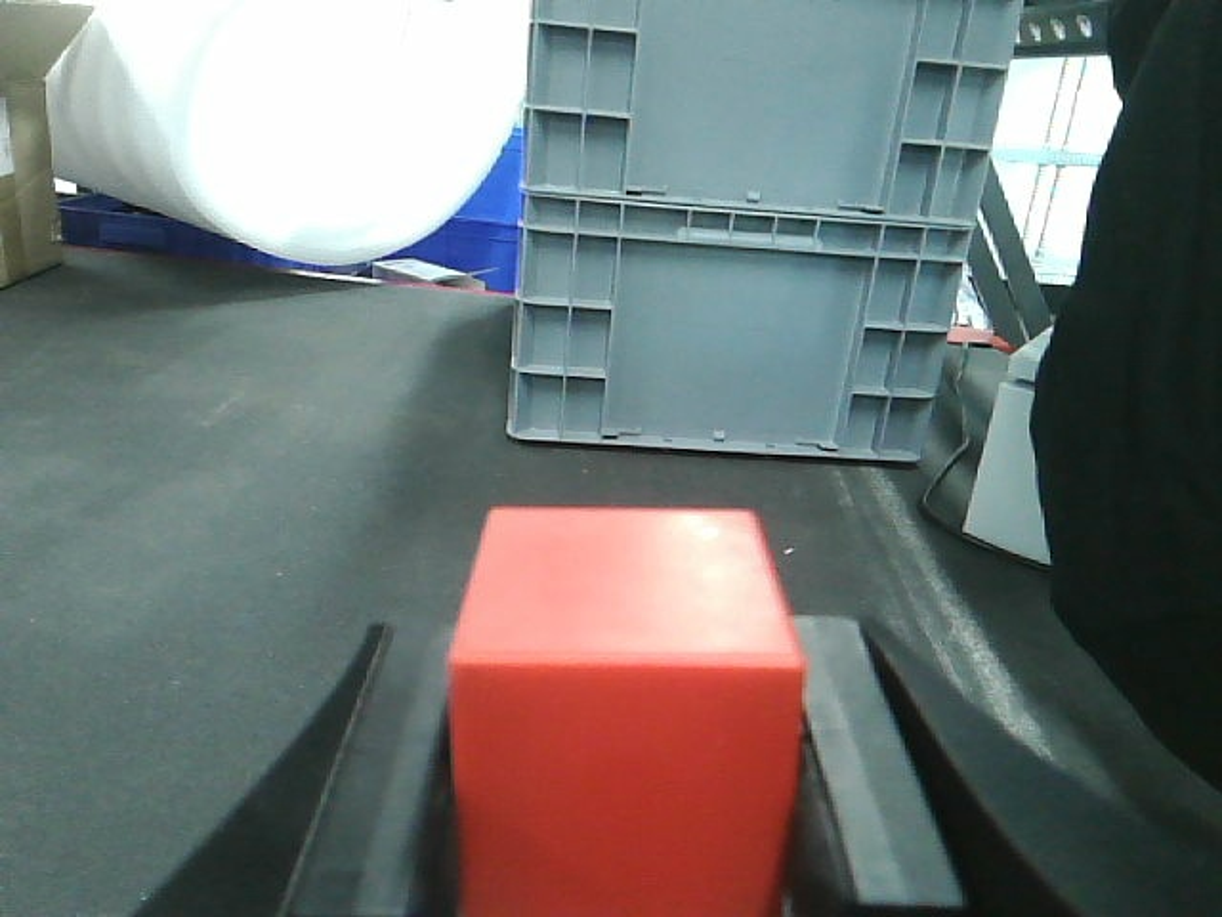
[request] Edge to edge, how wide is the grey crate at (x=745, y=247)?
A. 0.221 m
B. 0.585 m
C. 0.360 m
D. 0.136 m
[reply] A.
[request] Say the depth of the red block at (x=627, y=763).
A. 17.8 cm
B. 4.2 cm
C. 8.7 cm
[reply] C.
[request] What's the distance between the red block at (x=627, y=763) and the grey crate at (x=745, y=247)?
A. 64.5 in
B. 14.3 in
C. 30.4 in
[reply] C.
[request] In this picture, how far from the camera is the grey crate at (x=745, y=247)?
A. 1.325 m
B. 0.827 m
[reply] B.
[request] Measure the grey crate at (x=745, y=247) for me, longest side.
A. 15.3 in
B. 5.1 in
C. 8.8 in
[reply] A.
